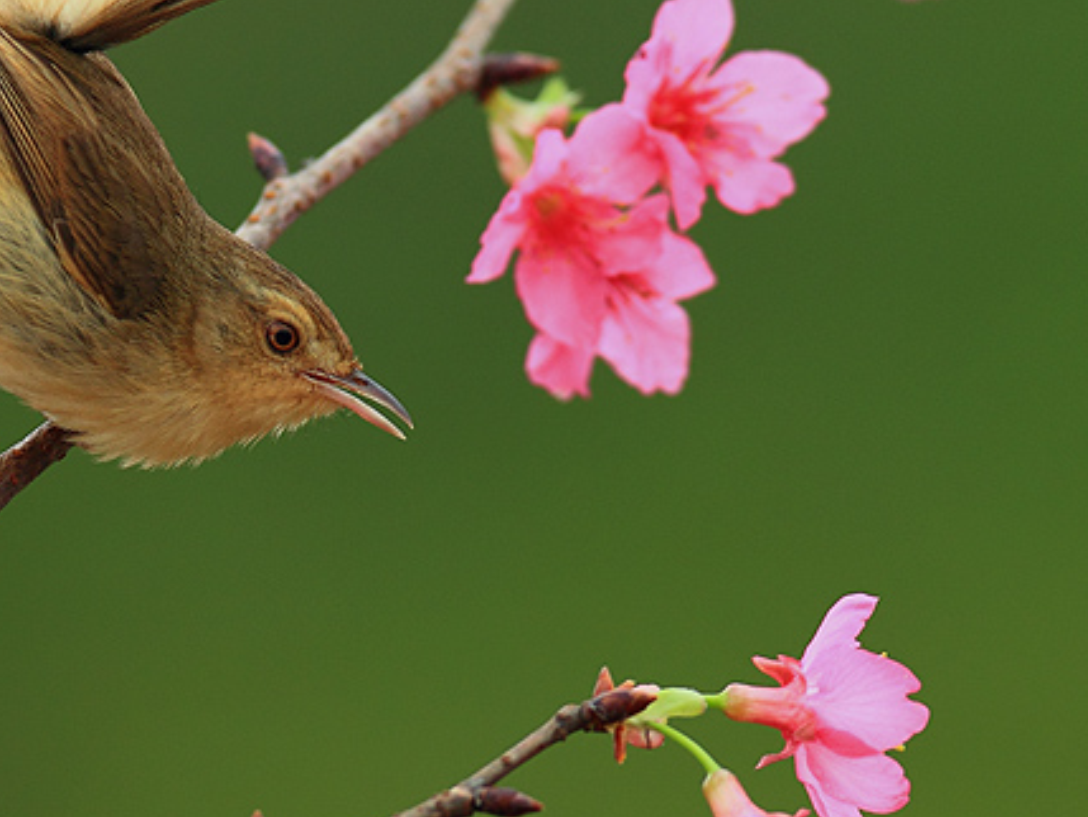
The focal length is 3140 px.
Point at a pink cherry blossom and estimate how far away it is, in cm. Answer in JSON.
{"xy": [597, 260], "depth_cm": 33.0}
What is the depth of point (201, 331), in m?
0.441
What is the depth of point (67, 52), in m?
0.438
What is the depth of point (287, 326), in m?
0.444
